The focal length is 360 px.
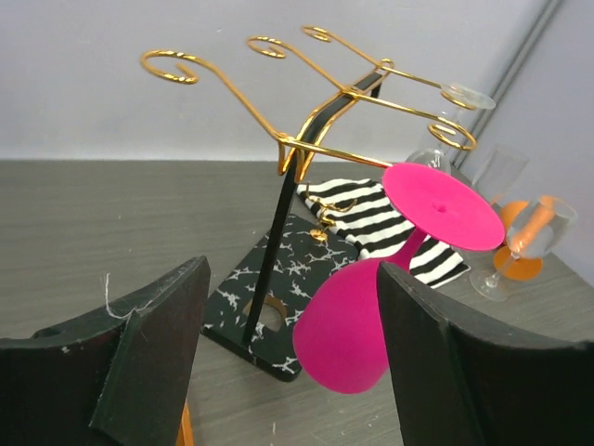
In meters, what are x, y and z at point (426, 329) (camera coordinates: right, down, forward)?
(0.033, 0.027, 0.094)

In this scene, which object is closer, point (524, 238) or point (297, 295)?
point (297, 295)

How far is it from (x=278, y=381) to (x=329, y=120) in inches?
11.37

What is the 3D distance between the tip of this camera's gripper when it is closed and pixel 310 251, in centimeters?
40.7

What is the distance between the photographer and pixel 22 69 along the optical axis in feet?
1.725

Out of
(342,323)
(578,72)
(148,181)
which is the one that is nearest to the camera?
(342,323)

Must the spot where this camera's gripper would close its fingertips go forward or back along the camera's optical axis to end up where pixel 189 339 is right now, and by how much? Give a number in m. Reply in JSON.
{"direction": "back", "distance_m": 0.026}

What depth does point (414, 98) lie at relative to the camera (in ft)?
2.748

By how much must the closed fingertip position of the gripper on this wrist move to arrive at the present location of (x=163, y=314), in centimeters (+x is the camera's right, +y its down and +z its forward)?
(-3.4, 0.7, -5.1)

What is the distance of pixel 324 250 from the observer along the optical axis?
1.854ft

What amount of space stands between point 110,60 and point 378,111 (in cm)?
54.2

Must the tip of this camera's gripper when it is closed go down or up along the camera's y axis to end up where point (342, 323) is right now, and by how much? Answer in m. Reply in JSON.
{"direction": "down", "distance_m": 0.052}

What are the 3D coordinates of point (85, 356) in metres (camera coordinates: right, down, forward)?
(-0.037, 0.023, 0.063)

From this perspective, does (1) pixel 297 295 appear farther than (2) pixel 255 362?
Yes

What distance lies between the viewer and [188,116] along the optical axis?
0.667m

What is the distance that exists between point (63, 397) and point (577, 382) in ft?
0.251

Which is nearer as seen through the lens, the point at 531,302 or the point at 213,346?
the point at 213,346

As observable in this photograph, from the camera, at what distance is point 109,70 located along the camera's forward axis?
0.568 m

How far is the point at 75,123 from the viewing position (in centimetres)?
59.9

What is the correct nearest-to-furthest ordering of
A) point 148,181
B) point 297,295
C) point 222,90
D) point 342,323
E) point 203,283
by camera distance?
1. point 203,283
2. point 342,323
3. point 297,295
4. point 148,181
5. point 222,90

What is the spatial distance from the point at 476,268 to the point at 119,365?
68.8 cm

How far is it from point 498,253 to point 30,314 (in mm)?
706

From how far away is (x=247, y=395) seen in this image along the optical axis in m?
0.387

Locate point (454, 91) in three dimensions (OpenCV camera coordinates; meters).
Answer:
(0.191, -0.161, 0.439)

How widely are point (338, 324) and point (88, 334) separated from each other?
204 millimetres

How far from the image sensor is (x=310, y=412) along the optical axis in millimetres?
390

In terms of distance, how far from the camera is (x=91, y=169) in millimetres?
607
